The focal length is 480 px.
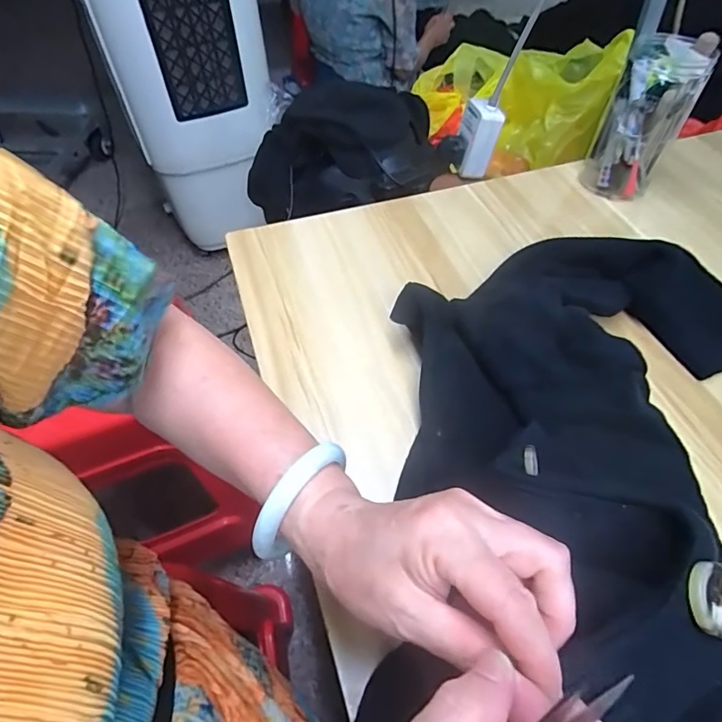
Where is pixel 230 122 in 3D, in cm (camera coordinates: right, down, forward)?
(-32.2, -58.7, 118.4)

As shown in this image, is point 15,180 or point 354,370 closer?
point 15,180

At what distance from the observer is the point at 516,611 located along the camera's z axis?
0.171 meters

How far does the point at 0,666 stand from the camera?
0.553 ft

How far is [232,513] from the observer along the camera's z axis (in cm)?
86.9

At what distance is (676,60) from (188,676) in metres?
0.706

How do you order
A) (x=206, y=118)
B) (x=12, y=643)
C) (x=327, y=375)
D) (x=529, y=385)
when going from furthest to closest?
(x=206, y=118)
(x=327, y=375)
(x=529, y=385)
(x=12, y=643)

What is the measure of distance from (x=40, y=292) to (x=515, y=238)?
1.597 ft

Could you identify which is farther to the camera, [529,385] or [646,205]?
[646,205]

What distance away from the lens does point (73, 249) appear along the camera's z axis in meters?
0.203

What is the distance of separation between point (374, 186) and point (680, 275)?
44.0cm

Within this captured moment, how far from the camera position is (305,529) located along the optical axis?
0.229 meters

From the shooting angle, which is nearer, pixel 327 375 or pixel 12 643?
pixel 12 643

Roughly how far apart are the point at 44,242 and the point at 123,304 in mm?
45

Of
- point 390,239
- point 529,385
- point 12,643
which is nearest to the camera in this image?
point 12,643

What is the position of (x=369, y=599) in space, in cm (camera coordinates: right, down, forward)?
(0.3, 9.8, 19.8)

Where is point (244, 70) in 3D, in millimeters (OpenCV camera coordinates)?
(-275, -690, 1141)

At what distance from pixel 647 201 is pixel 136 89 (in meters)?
1.107

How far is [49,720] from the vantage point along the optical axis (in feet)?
0.575

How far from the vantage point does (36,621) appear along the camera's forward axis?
182mm

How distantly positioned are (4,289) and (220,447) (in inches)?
5.09

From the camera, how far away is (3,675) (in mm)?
169

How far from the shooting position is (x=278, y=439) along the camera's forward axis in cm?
26.1
